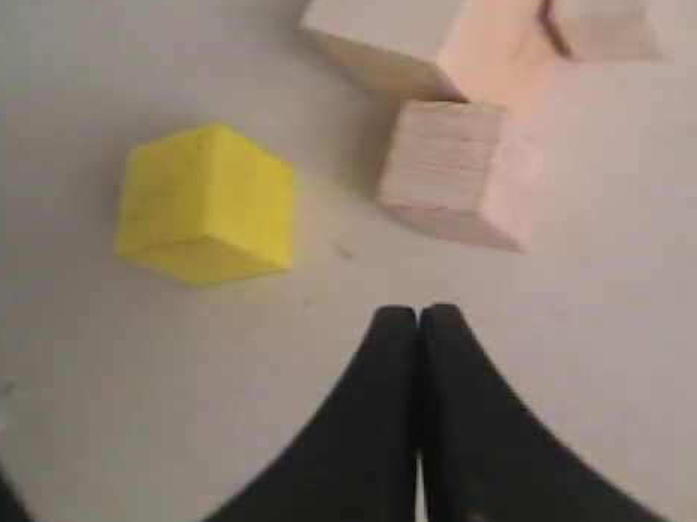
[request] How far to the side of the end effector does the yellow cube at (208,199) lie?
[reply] I'd say 93 millimetres to the left.
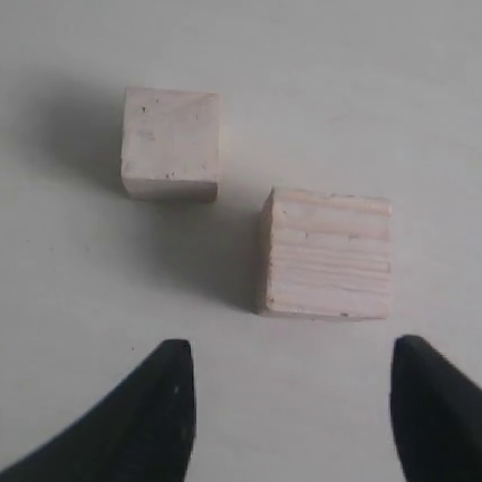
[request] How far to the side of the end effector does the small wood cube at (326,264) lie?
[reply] I'd say 16 millimetres to the right.
